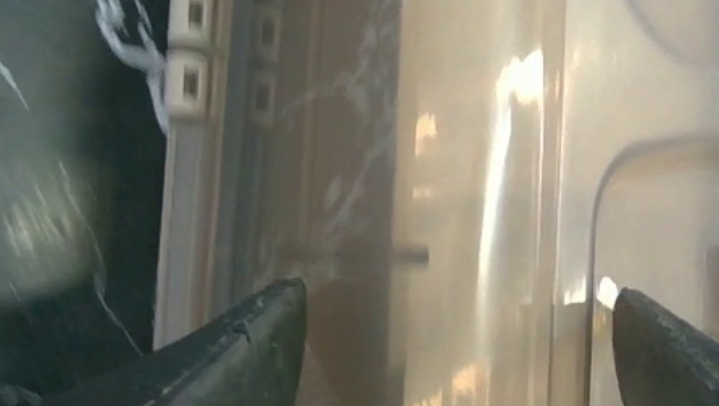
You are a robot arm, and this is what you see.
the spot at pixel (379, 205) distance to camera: 137 millimetres.
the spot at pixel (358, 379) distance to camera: 136 millimetres.
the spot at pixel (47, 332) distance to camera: 285 millimetres.
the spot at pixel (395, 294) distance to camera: 133 millimetres.
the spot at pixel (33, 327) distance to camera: 283 millimetres.
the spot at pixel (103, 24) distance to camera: 299 millimetres.
